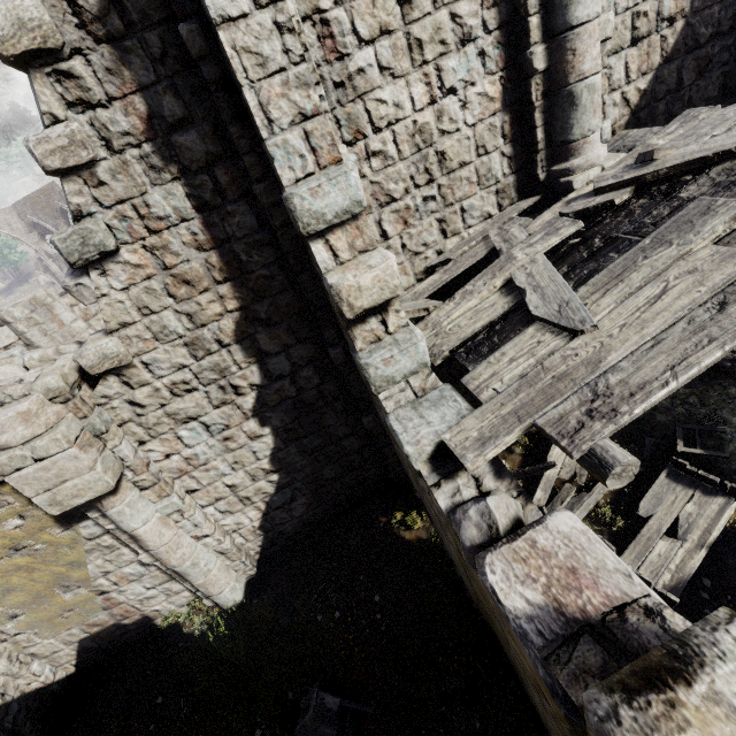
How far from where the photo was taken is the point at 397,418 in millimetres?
4047

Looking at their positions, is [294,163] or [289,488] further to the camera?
[289,488]

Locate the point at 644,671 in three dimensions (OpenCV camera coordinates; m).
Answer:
(1.15, 1.26, 1.53)

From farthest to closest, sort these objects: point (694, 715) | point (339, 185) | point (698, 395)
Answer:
point (698, 395) → point (339, 185) → point (694, 715)

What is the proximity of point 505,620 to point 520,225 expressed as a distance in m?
5.30

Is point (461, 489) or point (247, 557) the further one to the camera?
point (247, 557)

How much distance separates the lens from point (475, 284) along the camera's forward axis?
5113 millimetres

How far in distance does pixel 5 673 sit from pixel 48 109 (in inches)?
410

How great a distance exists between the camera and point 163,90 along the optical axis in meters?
4.41

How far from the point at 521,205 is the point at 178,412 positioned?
22.3ft

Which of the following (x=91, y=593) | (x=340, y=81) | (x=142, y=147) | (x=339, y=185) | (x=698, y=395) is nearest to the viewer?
(x=339, y=185)

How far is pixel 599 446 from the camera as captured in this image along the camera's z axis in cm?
281

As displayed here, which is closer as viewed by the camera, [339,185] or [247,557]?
[339,185]

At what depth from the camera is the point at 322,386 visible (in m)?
6.90

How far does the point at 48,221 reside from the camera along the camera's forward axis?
33062mm

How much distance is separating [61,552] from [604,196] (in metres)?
10.8

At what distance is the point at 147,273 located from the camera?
5.21 meters

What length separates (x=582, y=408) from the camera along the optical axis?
10.1ft

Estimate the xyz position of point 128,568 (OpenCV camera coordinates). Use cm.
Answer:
(-488, 408, 748)

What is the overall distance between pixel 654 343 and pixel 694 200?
78.8 inches

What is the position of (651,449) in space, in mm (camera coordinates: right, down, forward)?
(5188, 1484, 6734)

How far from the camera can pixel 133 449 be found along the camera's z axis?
6.22 meters

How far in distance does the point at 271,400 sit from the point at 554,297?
15.9 feet
